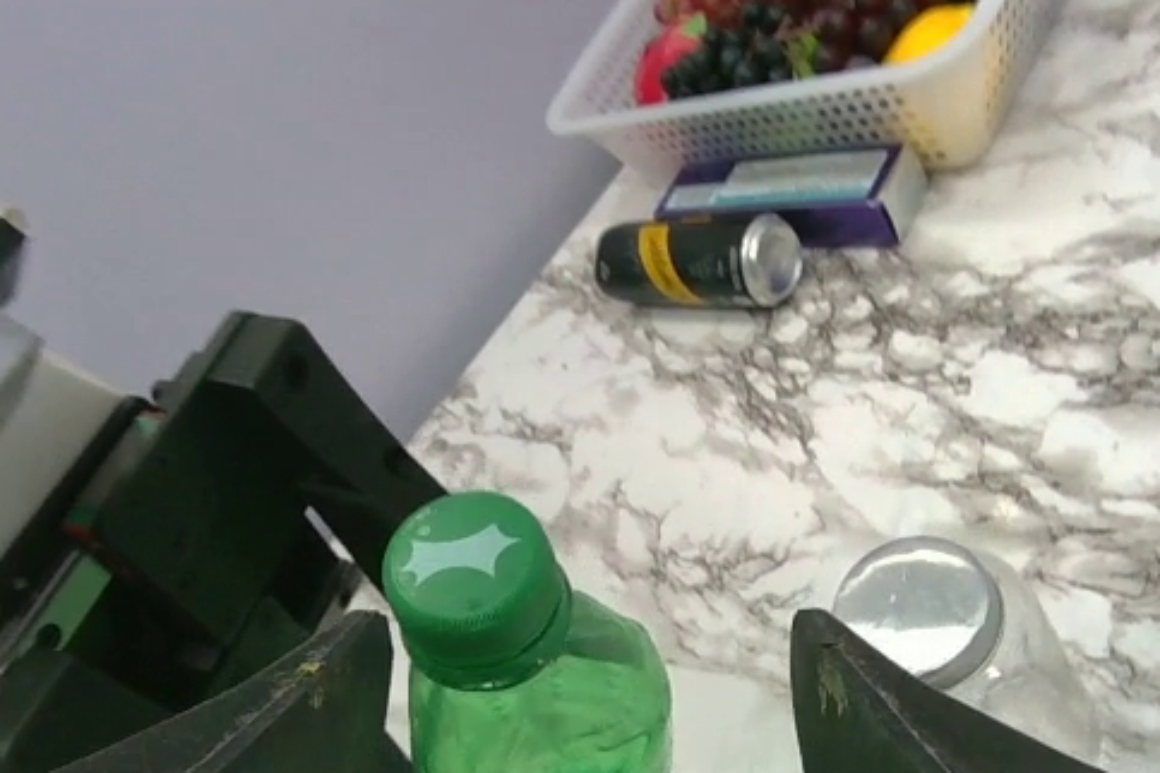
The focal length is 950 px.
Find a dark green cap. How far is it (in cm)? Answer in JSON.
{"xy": [479, 591], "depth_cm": 15.6}
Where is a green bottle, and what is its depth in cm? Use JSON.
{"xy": [541, 699], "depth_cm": 18.4}
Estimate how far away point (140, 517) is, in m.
0.186
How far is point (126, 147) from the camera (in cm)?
62.9
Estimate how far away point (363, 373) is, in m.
0.776
